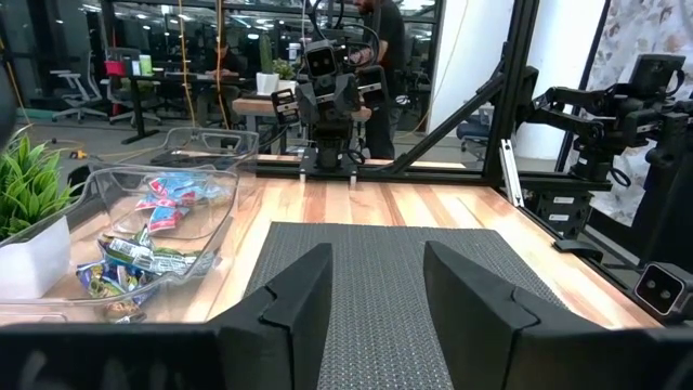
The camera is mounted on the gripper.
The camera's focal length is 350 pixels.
1. is point <587, 37> more distant from the lens than the white pot seen at <31, 260>
yes
2. Is point <152, 41> or is point <556, 46> the farther one from the camera?
point <152, 41>
3. How far apart, point to point, are point <648, 204> and the white pot seen at <31, 260>?
about 2.81 m
4. What's the z-distance of point <648, 204> from the camera?
about 2.14 m
5. depth from camera for point <60, 52>
about 4.17 m
6. whether point <194, 180> is farther from the viewer than point <431, 257>
yes
7. How far is it from point <194, 180> over to point <60, 52>?
about 5.10 m
